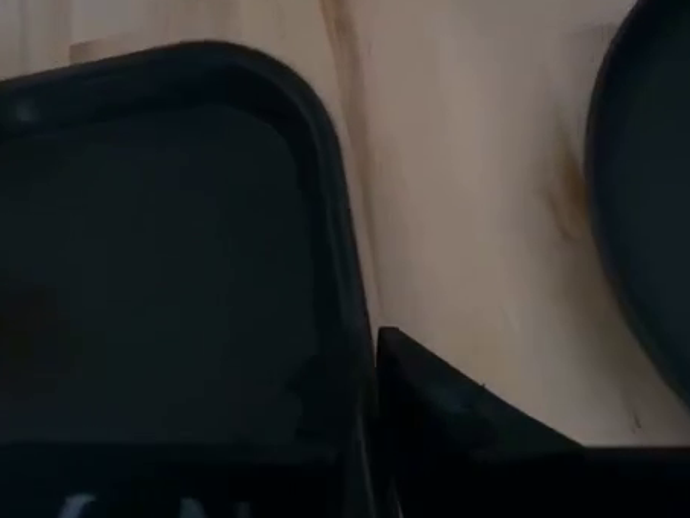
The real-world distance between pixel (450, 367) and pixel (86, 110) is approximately twenty-two centimetres.
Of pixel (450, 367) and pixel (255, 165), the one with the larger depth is pixel (255, 165).
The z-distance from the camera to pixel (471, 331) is nineteen centimetres.
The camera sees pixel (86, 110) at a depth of twenty-two centimetres.
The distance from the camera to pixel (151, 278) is twenty-one centimetres.
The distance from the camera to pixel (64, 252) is twenty-two centimetres.
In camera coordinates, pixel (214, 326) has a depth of twenty centimetres.
